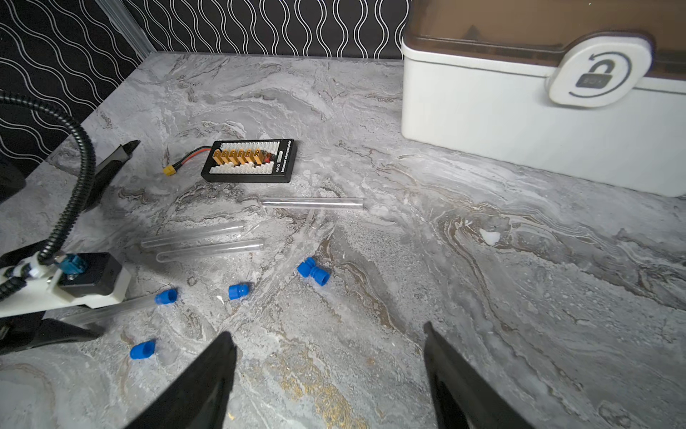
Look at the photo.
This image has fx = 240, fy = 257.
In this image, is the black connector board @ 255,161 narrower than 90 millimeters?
yes
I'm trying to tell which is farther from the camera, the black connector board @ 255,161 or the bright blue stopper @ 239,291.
the black connector board
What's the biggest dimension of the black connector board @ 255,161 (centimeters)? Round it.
15 centimeters
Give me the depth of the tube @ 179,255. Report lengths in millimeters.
334 millimeters
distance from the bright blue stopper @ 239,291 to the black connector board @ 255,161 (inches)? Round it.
7 inches
